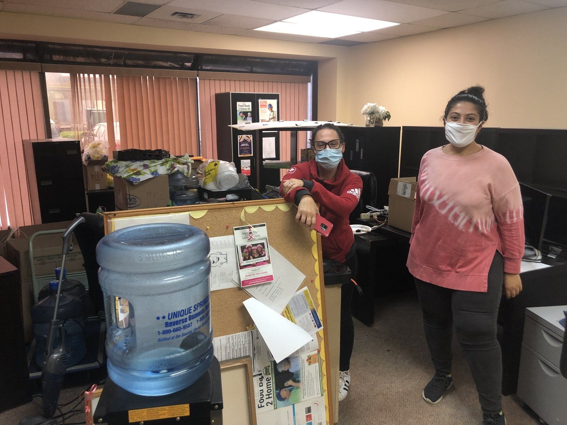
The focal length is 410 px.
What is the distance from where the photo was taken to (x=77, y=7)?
3602mm

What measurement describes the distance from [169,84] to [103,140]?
1.11 metres

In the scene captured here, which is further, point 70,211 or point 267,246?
point 70,211

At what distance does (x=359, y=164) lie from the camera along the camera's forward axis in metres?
4.09

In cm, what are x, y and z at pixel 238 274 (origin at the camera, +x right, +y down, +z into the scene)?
(-16, 22, 149)

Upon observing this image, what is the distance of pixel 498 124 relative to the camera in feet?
13.8

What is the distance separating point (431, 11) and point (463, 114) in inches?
97.3

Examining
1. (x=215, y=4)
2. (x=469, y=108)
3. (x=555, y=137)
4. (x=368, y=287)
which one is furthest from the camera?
(x=215, y=4)

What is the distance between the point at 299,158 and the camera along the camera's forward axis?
211 inches

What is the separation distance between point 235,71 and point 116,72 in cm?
156

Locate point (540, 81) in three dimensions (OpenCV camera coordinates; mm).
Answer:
(2383, -1211, 3814)

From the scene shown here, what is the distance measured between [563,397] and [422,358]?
2.71ft

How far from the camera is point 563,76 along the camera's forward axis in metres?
3.64

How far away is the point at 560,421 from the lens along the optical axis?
188cm

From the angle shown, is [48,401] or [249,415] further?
[48,401]

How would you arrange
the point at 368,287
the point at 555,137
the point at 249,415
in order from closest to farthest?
the point at 249,415
the point at 555,137
the point at 368,287

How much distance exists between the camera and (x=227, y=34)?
484cm

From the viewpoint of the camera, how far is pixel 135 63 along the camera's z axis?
16.2 ft

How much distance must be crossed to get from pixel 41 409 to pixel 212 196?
1.50 meters

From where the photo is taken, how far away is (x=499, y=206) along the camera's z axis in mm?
1743

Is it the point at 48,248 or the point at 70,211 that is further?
the point at 70,211

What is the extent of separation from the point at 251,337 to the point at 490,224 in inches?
44.3

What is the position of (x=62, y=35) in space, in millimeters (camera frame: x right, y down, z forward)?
(-2161, -1728, 4023)
